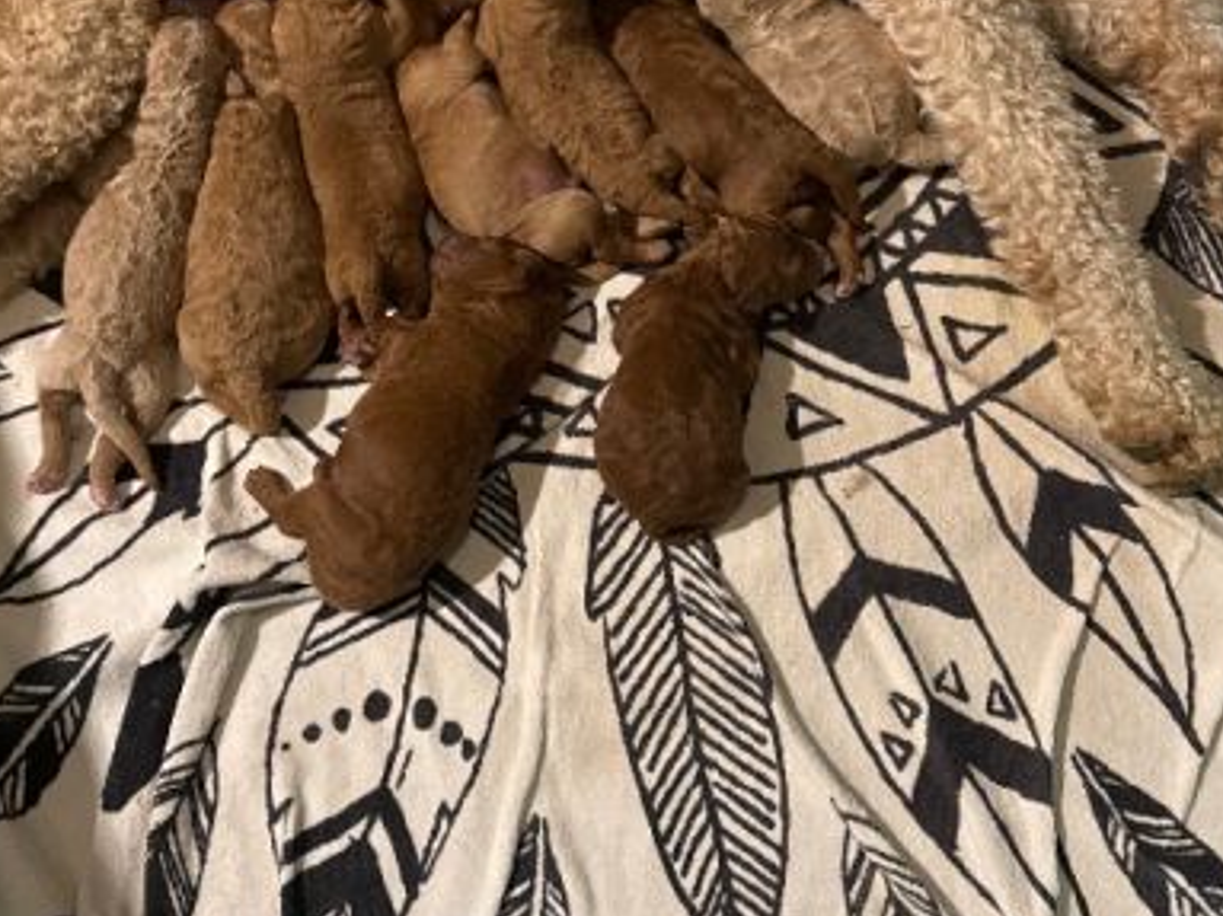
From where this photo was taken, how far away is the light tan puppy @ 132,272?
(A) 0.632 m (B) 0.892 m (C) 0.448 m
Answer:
(B) 0.892 m
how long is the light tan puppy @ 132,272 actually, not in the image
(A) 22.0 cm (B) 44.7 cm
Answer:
(A) 22.0 cm
